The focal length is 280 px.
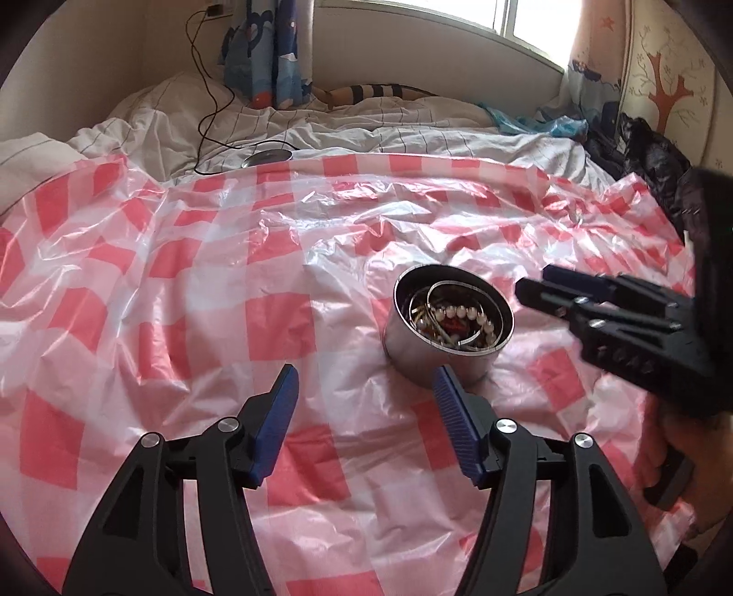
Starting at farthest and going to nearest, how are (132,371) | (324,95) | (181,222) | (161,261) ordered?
(324,95), (181,222), (161,261), (132,371)

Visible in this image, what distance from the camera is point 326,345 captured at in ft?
0.70

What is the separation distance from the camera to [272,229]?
0.980 feet

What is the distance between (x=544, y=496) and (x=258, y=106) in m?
0.90

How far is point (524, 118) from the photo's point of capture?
0.93 m

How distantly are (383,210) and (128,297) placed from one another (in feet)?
1.04

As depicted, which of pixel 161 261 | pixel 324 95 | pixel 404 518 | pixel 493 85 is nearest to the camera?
pixel 404 518

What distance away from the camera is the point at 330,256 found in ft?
0.88

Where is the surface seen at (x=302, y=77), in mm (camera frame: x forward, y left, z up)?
(623, 182, 647)

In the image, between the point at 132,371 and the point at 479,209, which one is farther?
the point at 479,209

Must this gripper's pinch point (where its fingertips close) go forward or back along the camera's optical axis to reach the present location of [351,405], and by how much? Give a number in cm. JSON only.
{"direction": "forward", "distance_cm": 5.5}

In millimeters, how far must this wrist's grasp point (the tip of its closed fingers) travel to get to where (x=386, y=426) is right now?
70

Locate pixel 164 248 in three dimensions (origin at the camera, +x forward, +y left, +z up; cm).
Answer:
(25.5, 22.3, 5.7)

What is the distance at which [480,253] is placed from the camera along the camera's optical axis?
32.6 cm

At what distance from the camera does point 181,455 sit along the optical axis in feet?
0.20

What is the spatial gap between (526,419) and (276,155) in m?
0.56

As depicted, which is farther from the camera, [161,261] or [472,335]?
[161,261]

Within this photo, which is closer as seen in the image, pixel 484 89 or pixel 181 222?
pixel 181 222

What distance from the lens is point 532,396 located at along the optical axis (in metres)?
0.19

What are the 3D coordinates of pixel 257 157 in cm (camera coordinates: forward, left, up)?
(47.5, 20.8, 27.5)

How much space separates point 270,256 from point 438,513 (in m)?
0.26

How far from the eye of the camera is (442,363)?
0.592ft

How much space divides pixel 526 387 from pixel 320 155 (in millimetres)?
518

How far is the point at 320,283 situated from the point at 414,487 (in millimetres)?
177

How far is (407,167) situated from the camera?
44.5cm

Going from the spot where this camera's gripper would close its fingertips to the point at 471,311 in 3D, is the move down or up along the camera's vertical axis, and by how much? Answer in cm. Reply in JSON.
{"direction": "up", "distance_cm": 2.5}

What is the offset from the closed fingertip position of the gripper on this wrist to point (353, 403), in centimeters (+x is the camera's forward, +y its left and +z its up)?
(5.6, 0.7, -3.7)
